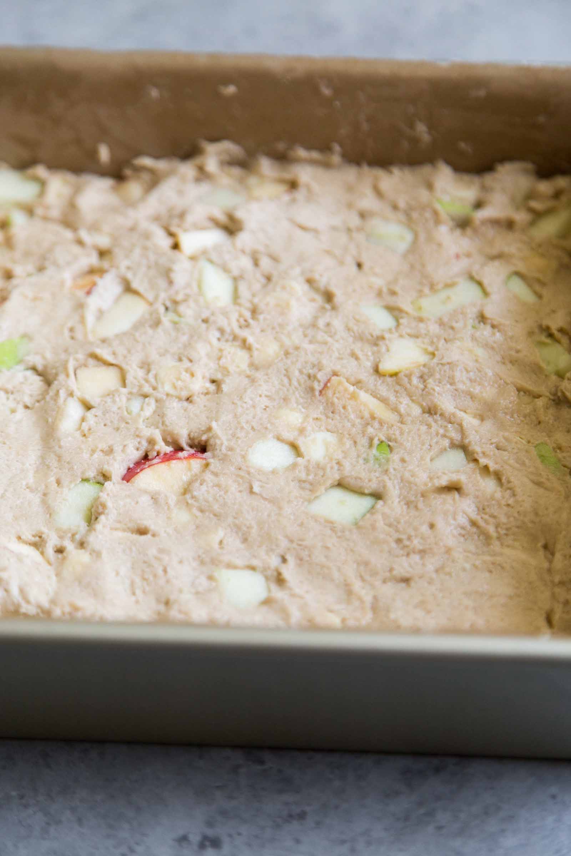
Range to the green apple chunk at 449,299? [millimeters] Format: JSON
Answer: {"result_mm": 402}
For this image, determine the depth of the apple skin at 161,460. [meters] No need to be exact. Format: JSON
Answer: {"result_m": 0.37}
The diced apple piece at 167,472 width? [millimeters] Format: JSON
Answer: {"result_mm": 11}
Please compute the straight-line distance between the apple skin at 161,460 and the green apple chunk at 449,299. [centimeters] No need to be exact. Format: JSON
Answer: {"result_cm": 10}
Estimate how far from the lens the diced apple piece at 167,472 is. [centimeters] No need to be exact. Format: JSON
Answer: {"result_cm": 36}
